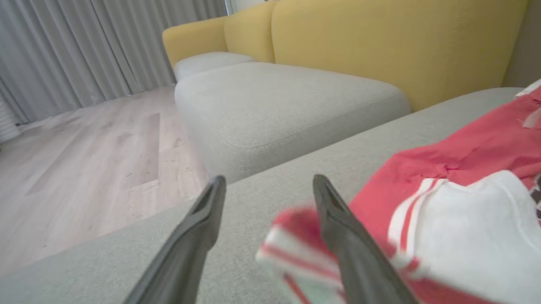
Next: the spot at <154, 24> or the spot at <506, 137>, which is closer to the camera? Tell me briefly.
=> Looks like the spot at <506, 137>.
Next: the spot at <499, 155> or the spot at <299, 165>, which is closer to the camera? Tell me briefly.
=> Looks like the spot at <499, 155>.
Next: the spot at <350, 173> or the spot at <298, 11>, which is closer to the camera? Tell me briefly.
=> Looks like the spot at <350, 173>.
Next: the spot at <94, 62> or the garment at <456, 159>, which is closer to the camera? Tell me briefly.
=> Looks like the garment at <456, 159>.
